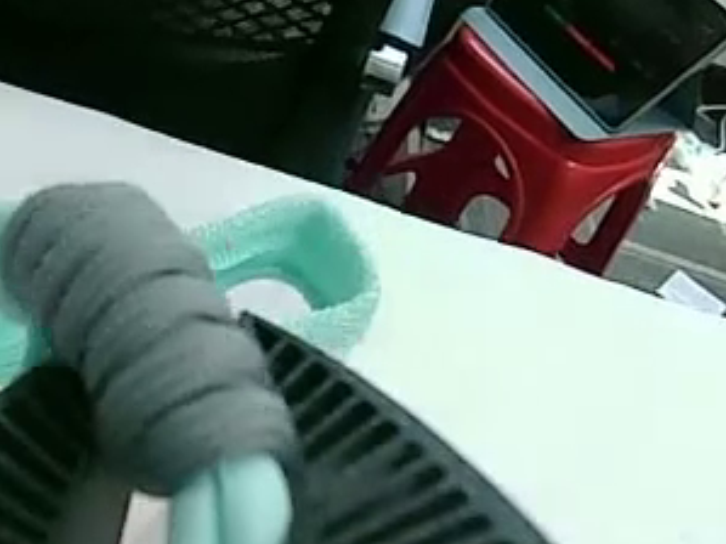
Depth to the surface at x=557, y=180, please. 58.5 in.
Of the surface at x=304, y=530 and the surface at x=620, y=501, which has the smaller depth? The surface at x=304, y=530.
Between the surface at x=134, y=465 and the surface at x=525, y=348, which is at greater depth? The surface at x=525, y=348.
